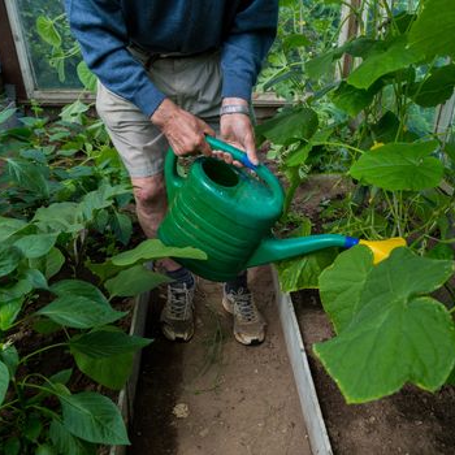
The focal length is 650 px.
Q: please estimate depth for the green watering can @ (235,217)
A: 5.0 ft
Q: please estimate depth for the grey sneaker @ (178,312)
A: 6.4 ft
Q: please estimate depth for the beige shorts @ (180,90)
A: 6.0 ft
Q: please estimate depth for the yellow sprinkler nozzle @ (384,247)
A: 5.1 ft
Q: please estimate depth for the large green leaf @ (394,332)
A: 3.3 ft
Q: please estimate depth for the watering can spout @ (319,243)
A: 5.3 ft
